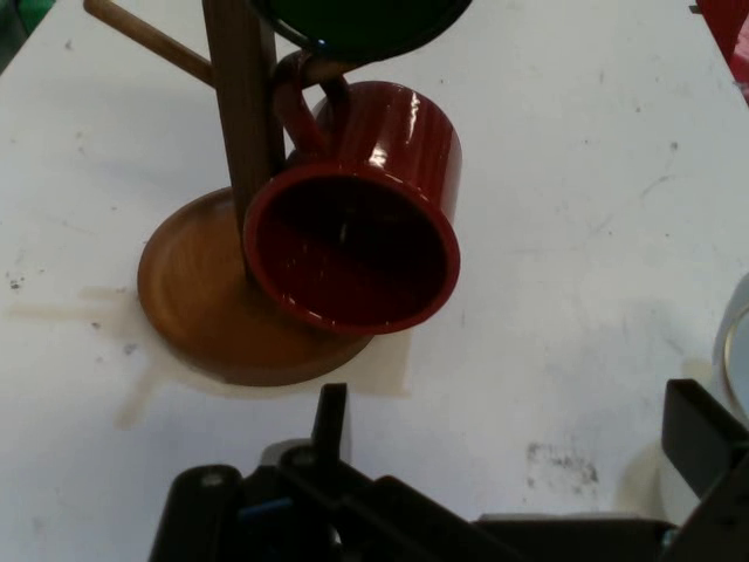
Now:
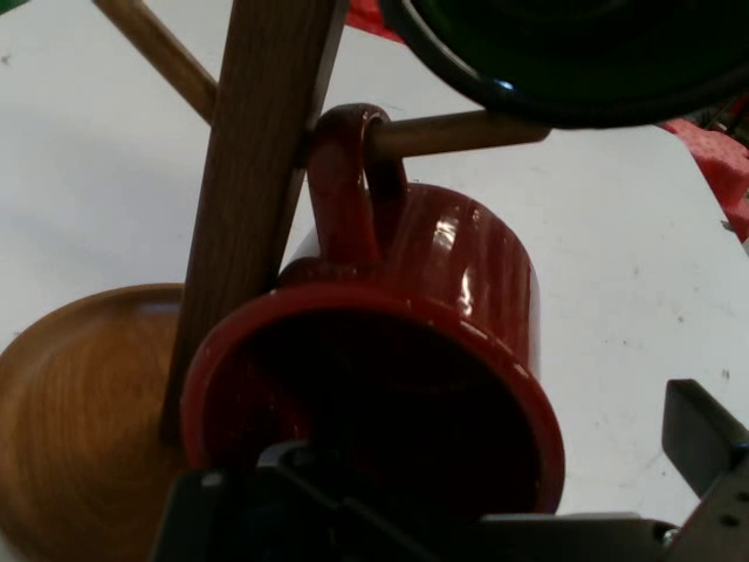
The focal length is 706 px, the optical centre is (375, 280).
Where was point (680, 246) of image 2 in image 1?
[646, 42]
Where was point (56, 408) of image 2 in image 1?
[183, 279]
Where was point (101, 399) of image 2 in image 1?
[207, 269]
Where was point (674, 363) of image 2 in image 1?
[627, 148]
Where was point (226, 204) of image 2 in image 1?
[236, 133]
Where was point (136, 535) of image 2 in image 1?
[248, 337]
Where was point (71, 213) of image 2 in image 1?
[153, 152]
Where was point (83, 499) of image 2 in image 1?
[213, 324]
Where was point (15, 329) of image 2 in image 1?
[143, 240]
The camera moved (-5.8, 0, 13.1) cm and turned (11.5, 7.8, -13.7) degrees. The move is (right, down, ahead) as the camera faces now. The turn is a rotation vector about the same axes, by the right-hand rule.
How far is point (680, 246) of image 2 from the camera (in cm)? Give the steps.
In image 1: (646, 42)
Lens distortion: small
Without the rotation = (646, 42) rotated by (-11.5, -7.8, 13.7) degrees = (562, 251)
Shift in x = 562 − 680 = -118 px
Pixels from centre = 562 − 375 = 187 px
Depth = (focal length × move right − pixels from centre × move ahead) / shift = (706 × (-5.8) − 187 × 13.1) / (-118) = (-4094.8 − 2449.7) / (-118) = -6544.5 / (-118) = 55.5 cm
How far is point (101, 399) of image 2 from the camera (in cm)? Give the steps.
In image 1: (207, 269)
Lens distortion: small
Without the rotation = (207, 269) rotated by (-11.5, -7.8, 13.7) degrees = (90, 360)
Shift in y = 360 − 399 = -39 px
Pixels from centre = 360 − 280 = 80 px
Depth = (focal length × move down − pixels from centre × move ahead) / shift = (706 × 0 − 80 × 13.1) / (-39) = (0 − 1048) / (-39) = -1048 / (-39) = 26.9 cm
